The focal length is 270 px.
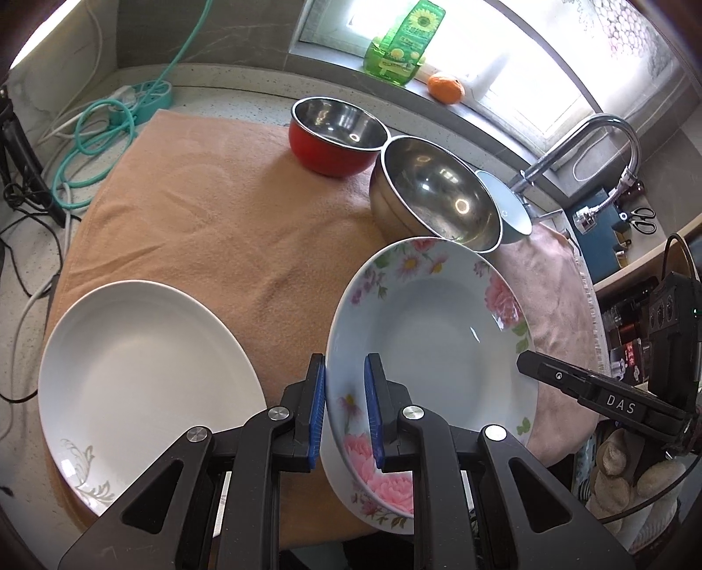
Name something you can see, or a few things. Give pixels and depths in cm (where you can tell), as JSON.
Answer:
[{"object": "red bowl", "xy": [334, 126], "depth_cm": 28.1}, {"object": "green bottle", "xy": [403, 40]}, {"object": "flower-patterned deep plate", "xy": [429, 333], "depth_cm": 16.8}, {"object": "power strip", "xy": [145, 97]}, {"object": "large steel bowl", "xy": [439, 192], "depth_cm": 27.1}, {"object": "leaf motif", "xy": [82, 468]}]

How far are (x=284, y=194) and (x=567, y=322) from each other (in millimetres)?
499

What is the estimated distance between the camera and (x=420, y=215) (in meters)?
0.258

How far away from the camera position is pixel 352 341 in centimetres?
12.8

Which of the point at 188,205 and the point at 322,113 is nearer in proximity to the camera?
the point at 188,205

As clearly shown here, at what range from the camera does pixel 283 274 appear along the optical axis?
8.30 inches

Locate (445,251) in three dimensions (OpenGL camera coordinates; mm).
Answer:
(66, 27, -168)

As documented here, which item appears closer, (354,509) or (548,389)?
(354,509)

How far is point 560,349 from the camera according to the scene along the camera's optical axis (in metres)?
0.325

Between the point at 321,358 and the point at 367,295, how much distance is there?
0.043 m

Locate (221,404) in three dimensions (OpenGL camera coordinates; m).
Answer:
(-0.083, -0.074, -0.154)

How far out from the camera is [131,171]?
0.624ft

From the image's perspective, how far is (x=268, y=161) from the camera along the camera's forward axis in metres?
0.256

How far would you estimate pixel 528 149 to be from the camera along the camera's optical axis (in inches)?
21.75

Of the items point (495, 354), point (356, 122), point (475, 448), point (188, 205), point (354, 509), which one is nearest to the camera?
point (475, 448)

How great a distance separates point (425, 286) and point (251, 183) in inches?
7.43

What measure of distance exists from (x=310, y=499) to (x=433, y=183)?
1.050 feet

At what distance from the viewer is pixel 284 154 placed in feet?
0.883
